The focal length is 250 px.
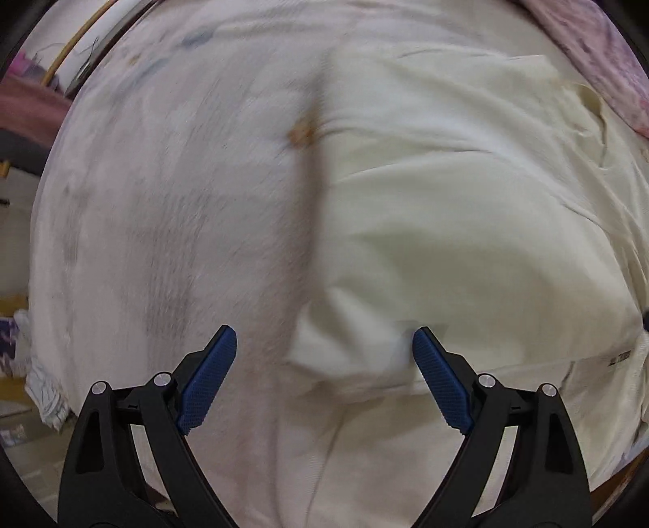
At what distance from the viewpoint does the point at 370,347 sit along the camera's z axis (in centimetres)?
12.1

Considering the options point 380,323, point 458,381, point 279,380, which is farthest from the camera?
point 279,380

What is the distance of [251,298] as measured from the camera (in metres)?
0.168

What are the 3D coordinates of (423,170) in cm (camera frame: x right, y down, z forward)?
(5.5, -5.1, 12.6)

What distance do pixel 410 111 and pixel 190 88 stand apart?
238 mm

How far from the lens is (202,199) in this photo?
0.589 feet

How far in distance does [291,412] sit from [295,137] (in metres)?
0.208

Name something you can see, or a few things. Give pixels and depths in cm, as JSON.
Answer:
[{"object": "bed sheet", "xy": [162, 203], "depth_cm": 18.7}, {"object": "sweater", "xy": [467, 228], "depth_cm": 11.7}]

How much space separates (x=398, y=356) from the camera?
120 millimetres

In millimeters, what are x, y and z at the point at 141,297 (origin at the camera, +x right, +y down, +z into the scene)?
(-176, 35, 188)

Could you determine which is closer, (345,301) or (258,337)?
(345,301)

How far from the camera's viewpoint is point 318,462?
0.146 meters

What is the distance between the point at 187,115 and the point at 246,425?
0.973 ft

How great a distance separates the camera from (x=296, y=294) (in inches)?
6.42

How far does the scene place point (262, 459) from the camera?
16.2cm

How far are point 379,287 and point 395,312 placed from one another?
0.051 ft

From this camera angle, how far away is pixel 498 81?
142 millimetres

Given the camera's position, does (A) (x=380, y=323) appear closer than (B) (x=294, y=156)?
Yes
